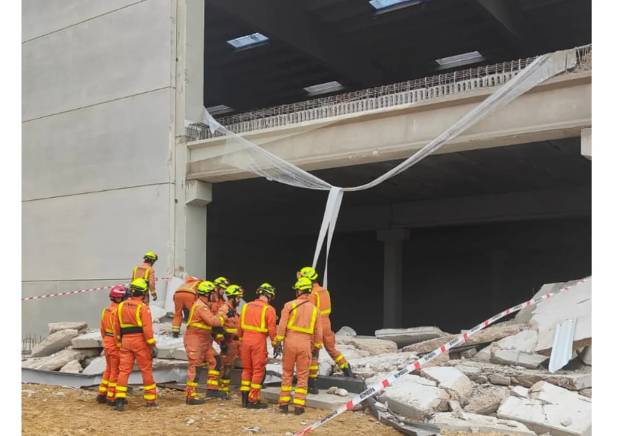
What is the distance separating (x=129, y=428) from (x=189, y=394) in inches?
51.3

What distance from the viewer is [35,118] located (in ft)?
54.5

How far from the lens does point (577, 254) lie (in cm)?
2333

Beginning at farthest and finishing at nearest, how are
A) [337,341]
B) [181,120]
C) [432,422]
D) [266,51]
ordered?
[266,51], [181,120], [337,341], [432,422]

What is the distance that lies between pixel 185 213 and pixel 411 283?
15.3m

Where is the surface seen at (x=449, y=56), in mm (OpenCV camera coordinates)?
(4939, -5754, 21031)

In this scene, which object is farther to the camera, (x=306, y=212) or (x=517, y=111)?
(x=306, y=212)

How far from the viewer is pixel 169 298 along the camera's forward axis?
13281 millimetres

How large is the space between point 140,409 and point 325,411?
263 centimetres

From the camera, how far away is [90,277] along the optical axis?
1495cm

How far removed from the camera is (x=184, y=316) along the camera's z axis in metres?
12.9

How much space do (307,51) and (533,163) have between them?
27.2 feet

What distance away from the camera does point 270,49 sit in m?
20.1

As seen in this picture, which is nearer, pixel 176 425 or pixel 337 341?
pixel 176 425

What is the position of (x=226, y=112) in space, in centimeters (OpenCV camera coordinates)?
(-400, -492, 2759)

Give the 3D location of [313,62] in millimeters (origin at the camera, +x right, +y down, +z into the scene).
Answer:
(64, -5469, 20656)

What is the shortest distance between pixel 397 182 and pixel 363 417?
9.51m

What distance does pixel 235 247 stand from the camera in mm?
27875

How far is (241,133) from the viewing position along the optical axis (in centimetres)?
1342

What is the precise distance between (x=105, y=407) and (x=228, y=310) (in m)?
2.22

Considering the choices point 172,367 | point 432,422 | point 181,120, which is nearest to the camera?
point 432,422

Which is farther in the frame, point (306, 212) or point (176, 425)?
point (306, 212)

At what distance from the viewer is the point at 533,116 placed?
9992mm
